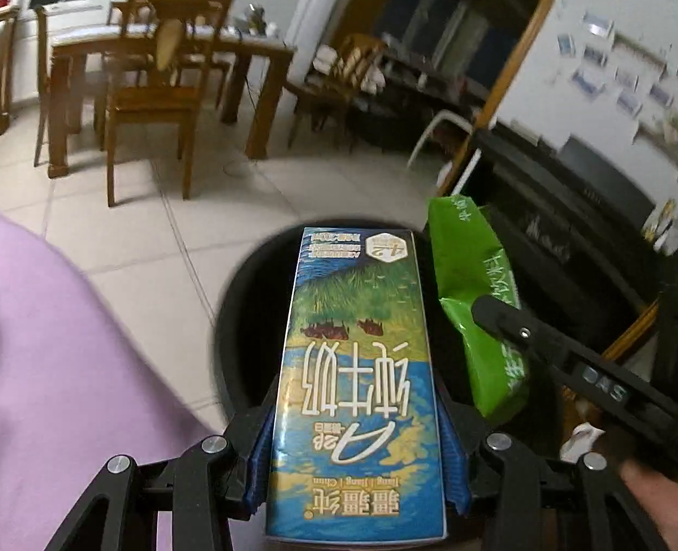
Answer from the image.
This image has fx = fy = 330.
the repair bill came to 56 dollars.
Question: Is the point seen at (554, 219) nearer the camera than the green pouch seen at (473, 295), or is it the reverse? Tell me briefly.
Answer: That would be the green pouch.

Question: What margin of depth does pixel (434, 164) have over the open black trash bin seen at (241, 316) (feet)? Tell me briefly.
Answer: 10.6 ft behind.

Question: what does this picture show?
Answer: a gripper is holding a blue and yellow carton with chinese writing over a round black container in a room with a tiled floor.

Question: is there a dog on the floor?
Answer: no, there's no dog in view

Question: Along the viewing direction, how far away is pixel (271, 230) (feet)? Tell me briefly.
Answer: The camera is 5.1 ft from pixel (271, 230).

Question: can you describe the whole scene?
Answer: a black gripper holds an upside-down carton above a dark round container, with a shiny green packet next to it. something light purple fills the left side, and a wooden table and chairs stand on pale floor tiles in the back. on the right there's a dark piece of furniture and a white wall with small pictures on it.

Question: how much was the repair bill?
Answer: 56 dollars

